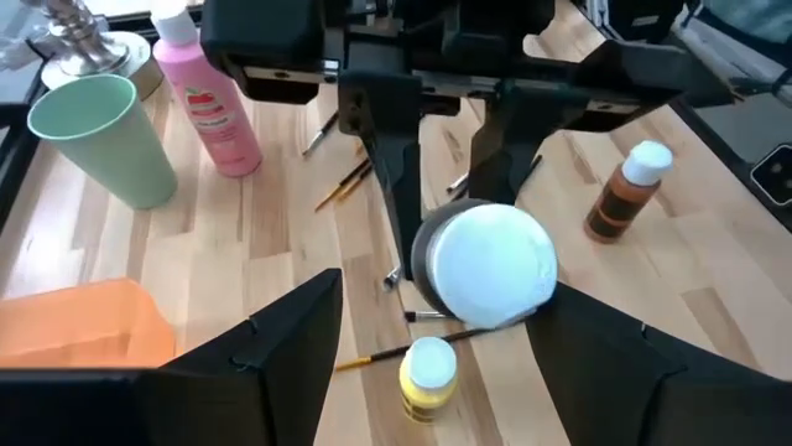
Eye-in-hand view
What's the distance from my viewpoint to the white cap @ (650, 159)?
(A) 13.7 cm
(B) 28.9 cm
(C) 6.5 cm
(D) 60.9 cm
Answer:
(B) 28.9 cm
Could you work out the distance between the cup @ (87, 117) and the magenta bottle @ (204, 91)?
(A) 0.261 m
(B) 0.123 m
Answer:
(B) 0.123 m
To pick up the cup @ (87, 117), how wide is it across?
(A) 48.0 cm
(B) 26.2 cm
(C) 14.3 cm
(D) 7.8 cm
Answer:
(D) 7.8 cm
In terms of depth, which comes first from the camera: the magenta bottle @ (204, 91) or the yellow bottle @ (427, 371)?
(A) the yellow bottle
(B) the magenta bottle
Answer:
(A) the yellow bottle
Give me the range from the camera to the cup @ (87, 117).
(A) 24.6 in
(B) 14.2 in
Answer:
(B) 14.2 in
